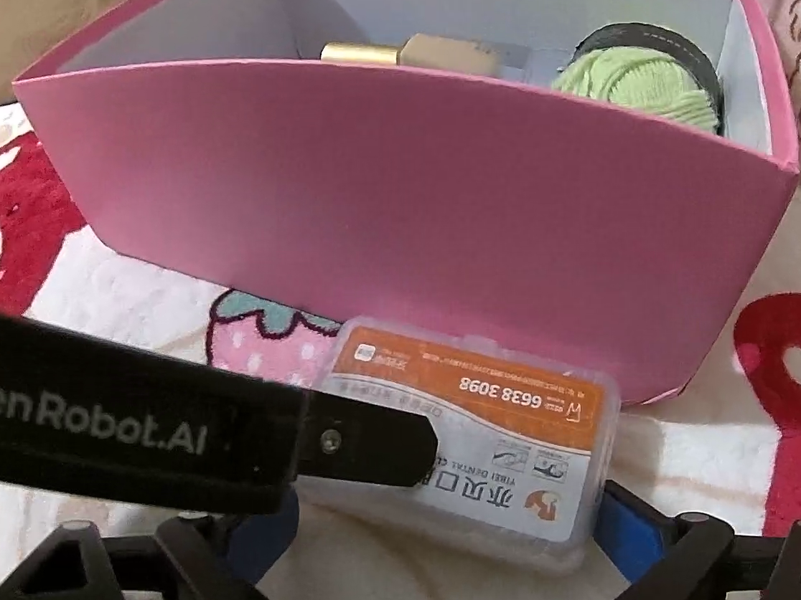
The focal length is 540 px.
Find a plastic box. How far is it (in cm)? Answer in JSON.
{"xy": [484, 439], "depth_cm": 14.0}
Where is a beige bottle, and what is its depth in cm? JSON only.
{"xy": [441, 52], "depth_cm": 22.9}
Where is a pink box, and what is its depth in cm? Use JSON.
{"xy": [419, 174], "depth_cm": 12.4}
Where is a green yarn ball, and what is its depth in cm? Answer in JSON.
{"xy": [642, 81], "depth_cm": 17.0}
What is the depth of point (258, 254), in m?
0.182
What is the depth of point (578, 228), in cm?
11.7
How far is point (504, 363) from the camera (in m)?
0.152
